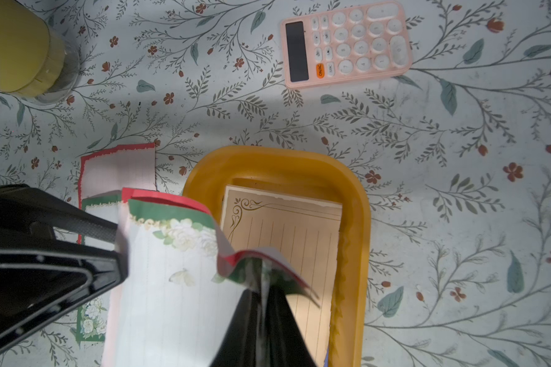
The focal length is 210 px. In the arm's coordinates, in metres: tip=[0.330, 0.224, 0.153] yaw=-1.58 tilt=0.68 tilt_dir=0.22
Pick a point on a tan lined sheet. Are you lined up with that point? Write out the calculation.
Tan lined sheet: at (298, 231)
Spot straight below the gripper: (267, 301)
Error right in the picture ≈ 0.011 m
Error up in the picture ≈ 0.026 m
Picture right, in the arm's axes = (cos(yaw), sin(yaw)) = (cos(-1.58), sin(-1.58)) = (-0.009, -1.000)
Picture up, in the arm's axes = (-sin(yaw), cos(yaw)) = (1.000, -0.009)
Move = error right · picture right + error up · picture up = 0.011 · (-0.009, -1.000) + 0.026 · (1.000, -0.009) = (0.026, -0.011) m
New position = tip + move = (0.330, 0.224) + (0.026, -0.011) = (0.356, 0.213) m
Distance to move = √(0.026² + (-0.011)²) = 0.028 m
Lined up (within 0.02 m)? 0.028 ≥ 0.02, so no
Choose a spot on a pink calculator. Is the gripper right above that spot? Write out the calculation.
Pink calculator: at (346, 41)
Spot straight below the gripper: (267, 301)
Error right in the picture ≈ 0.070 m
Error up in the picture ≈ 0.230 m
Picture right, in the arm's axes = (cos(yaw), sin(yaw)) = (cos(-1.58), sin(-1.58)) = (-0.009, -1.000)
Picture up, in the arm's axes = (-sin(yaw), cos(yaw)) = (1.000, -0.009)
Move = error right · picture right + error up · picture up = 0.070 · (-0.009, -1.000) + 0.230 · (1.000, -0.009) = (0.229, -0.072) m
New position = tip + move = (0.330, 0.224) + (0.229, -0.072) = (0.559, 0.152) m
Distance to move = √(0.229² + (-0.072)²) = 0.240 m
Lined up (within 0.02 m)? 0.240 ≥ 0.02, so no
